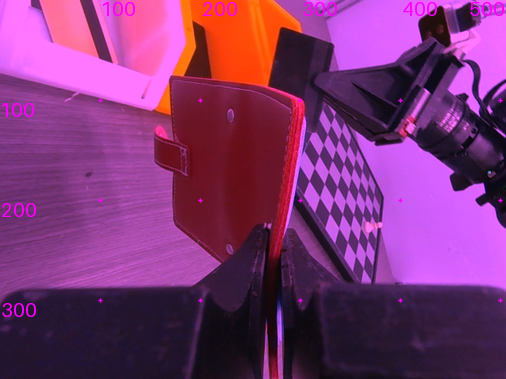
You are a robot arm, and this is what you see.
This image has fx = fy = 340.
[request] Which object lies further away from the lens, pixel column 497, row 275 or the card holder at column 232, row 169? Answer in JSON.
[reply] {"value": "pixel column 497, row 275"}
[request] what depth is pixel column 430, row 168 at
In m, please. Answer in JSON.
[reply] {"value_m": 0.751}
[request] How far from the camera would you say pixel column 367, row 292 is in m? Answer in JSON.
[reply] {"value_m": 0.033}
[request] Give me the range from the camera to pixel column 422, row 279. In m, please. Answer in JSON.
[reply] {"value_m": 0.781}
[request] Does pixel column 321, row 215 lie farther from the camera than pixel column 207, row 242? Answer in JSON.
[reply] {"value": true}
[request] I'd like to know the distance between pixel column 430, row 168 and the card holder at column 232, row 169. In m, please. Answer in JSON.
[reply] {"value_m": 0.727}
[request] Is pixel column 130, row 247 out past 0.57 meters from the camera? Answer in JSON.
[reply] {"value": false}
